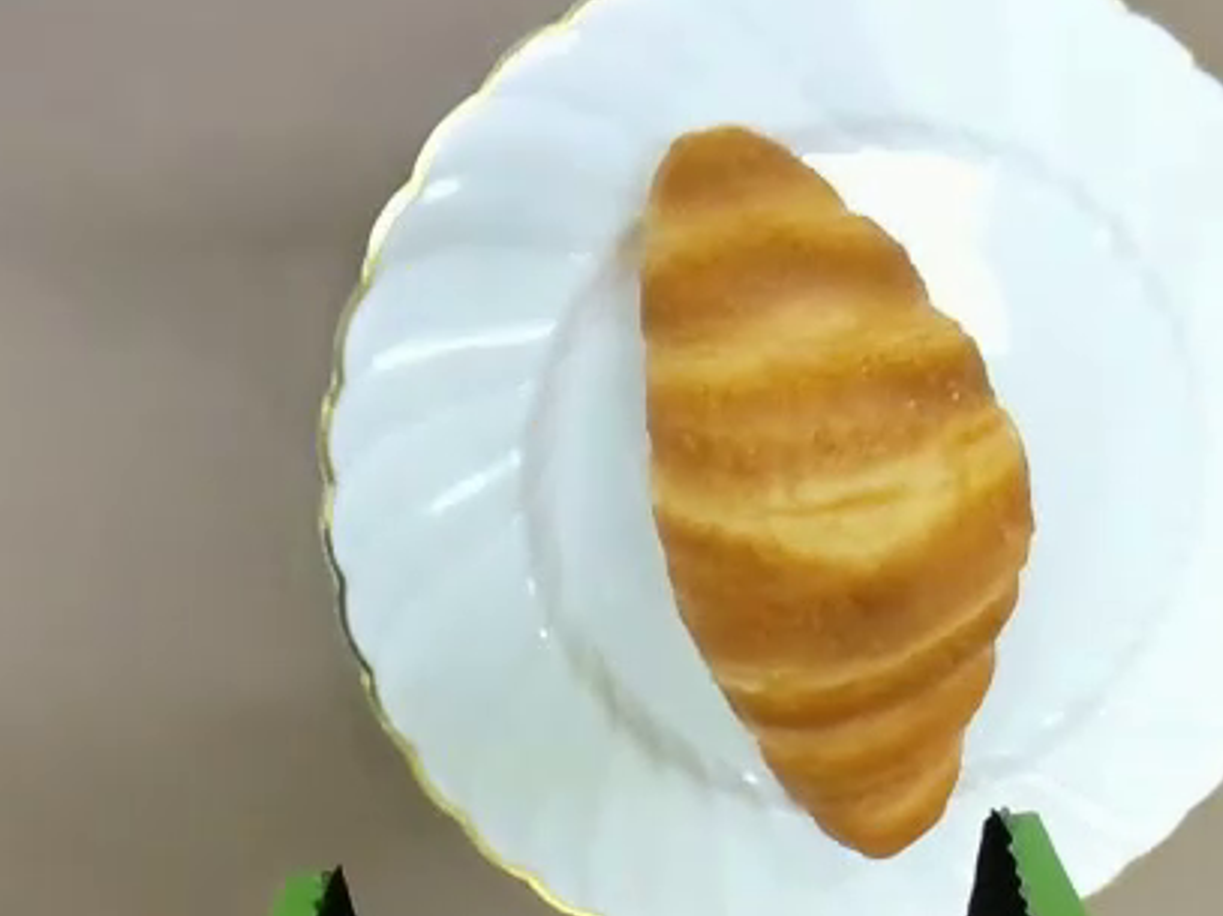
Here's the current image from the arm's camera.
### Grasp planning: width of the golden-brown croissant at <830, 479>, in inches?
Around 2.7 inches across.

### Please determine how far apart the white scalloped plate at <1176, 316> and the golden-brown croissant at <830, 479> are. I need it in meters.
~0.098 meters

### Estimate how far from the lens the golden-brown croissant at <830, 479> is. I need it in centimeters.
The camera is 17.3 centimeters from the golden-brown croissant at <830, 479>.

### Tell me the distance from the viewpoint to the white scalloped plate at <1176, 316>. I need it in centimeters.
Approximately 20.2 centimeters.

